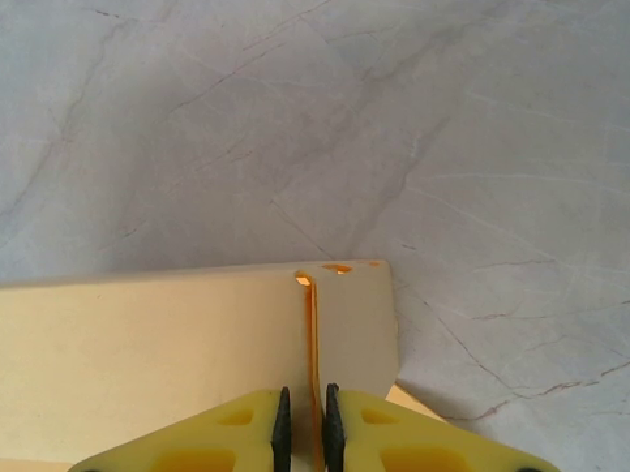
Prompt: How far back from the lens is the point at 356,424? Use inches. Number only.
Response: 2.9

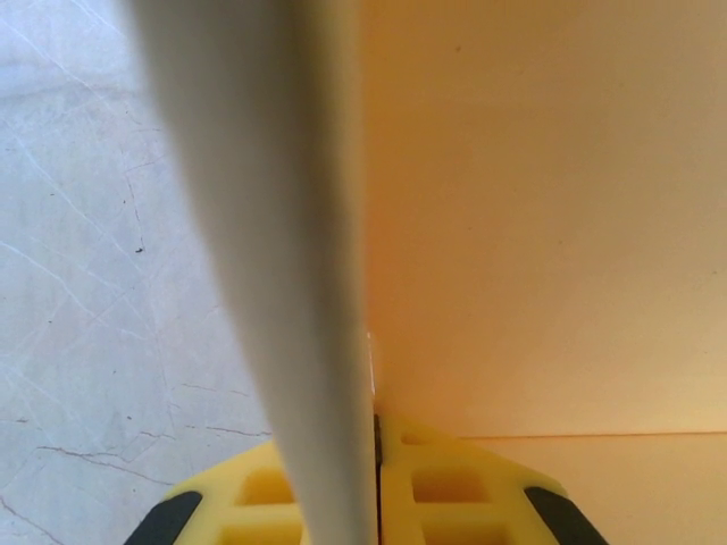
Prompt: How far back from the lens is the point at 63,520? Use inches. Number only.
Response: 4.3

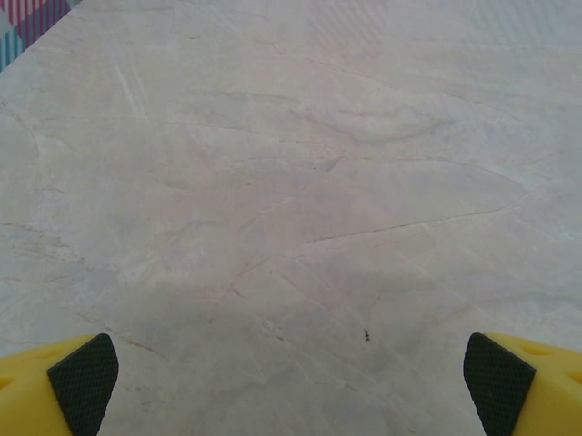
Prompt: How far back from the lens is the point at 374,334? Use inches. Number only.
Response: 5.6

